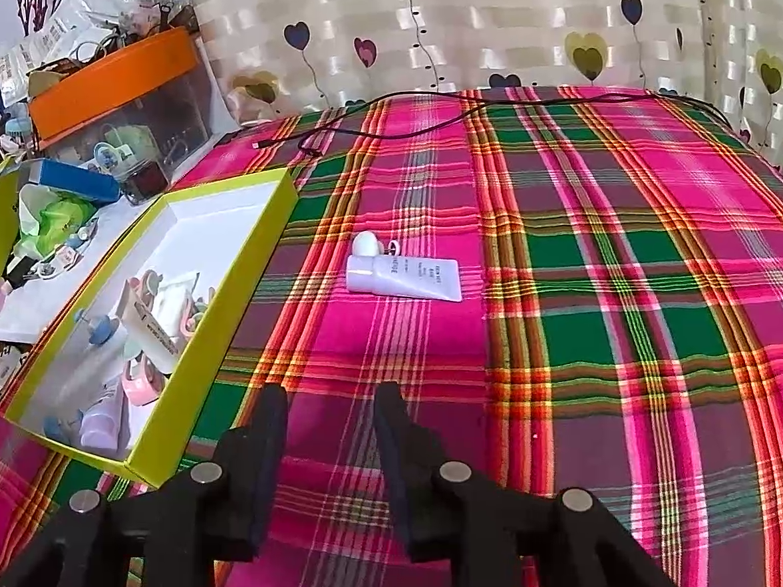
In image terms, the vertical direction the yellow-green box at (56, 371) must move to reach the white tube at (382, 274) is up.
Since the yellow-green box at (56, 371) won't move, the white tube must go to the left in the image to meet it.
